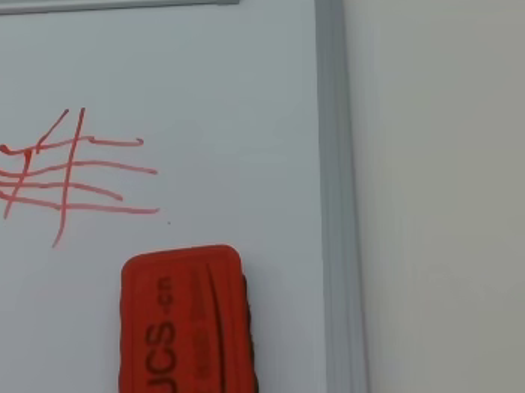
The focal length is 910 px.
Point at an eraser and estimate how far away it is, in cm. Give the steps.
Location: (181, 348)
Opposite edges: (120, 349), (252, 349)
Size in pixels = 252 - 120 = 132 px
Physical size ≈ 5.8 cm
Depth = focal length · physical size / size in pixels = 910 · 5.8 / 132 = 40.0 cm
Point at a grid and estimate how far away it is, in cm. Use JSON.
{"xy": [66, 174], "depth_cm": 50.5}
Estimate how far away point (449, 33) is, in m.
0.560
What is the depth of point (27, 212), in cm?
48.8
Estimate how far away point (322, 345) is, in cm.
41.1
